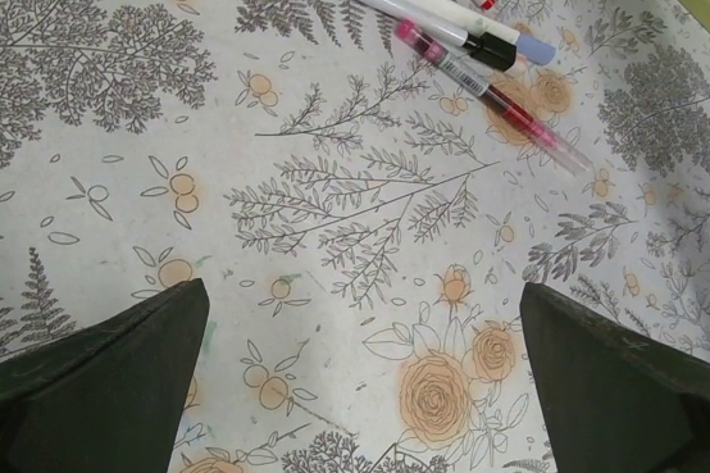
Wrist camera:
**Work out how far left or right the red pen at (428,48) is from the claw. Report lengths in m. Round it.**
0.03 m to the right

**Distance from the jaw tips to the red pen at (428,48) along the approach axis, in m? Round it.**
0.18 m

